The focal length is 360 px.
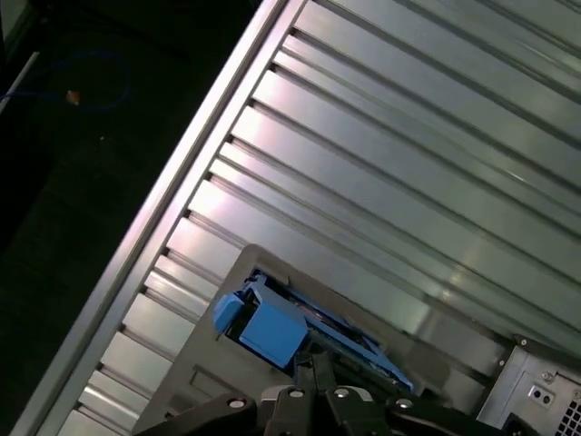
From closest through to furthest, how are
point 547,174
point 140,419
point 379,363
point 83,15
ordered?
1. point 379,363
2. point 140,419
3. point 547,174
4. point 83,15

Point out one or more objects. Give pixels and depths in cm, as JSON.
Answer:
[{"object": "case", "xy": [536, 391], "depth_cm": 29.4}]

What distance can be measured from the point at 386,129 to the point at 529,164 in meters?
0.141

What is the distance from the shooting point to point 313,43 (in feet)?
1.122

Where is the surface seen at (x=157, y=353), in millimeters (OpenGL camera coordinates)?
(-121, -119, -323)

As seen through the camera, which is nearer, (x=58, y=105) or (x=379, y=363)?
(x=379, y=363)

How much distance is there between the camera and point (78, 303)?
1.095m

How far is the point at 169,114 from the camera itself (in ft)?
3.712

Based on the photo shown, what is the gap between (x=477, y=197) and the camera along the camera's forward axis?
1.101 feet

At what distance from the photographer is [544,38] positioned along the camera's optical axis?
342 millimetres

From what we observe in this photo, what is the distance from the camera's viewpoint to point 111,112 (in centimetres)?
113.8

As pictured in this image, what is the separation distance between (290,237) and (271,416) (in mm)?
232

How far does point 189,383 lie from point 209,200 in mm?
161

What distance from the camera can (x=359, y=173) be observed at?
13.17 inches

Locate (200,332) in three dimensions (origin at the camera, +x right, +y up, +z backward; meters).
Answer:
(-0.080, -0.098, -0.317)

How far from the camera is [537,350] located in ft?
0.982

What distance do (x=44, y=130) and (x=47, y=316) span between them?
1.924ft

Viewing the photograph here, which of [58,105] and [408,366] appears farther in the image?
[58,105]
